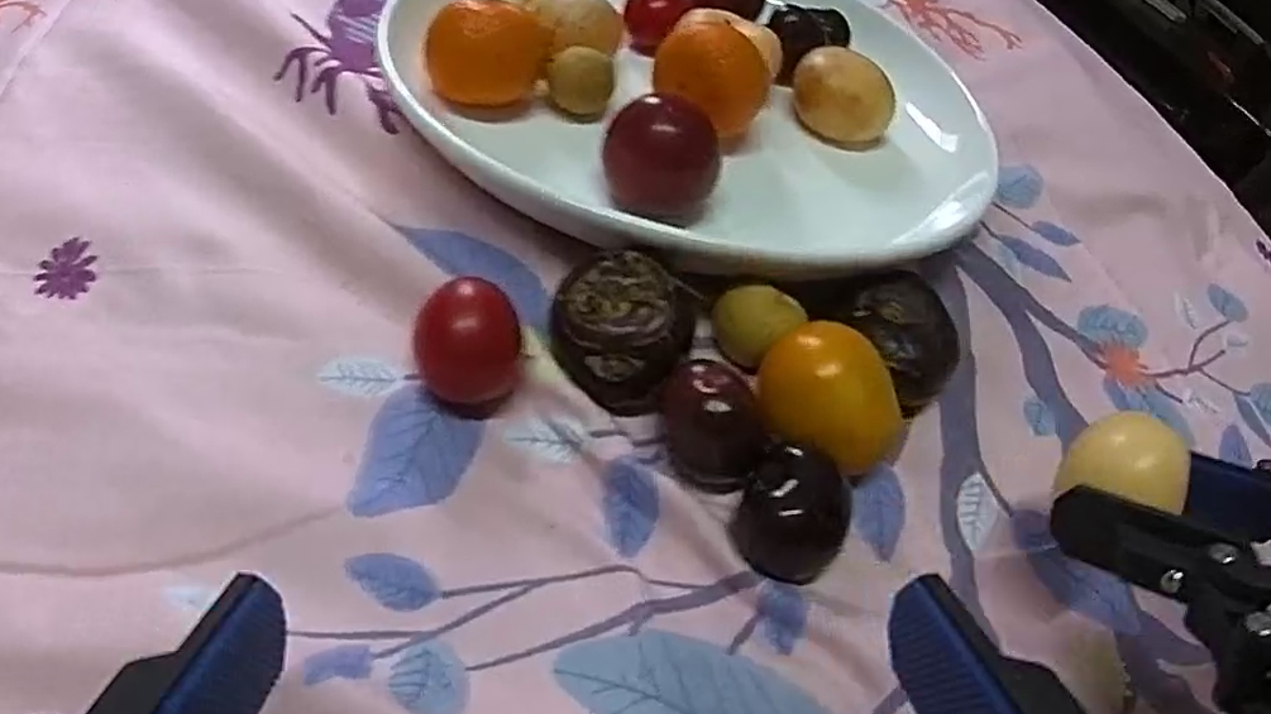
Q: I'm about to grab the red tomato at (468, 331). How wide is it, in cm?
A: About 2.8 centimetres, judging by the image.
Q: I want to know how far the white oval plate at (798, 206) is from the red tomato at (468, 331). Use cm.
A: About 14.4 centimetres apart.
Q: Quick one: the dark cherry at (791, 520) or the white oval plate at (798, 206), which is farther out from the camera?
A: The white oval plate.
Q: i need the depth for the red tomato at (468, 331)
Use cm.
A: 19.3 centimetres from the camera.
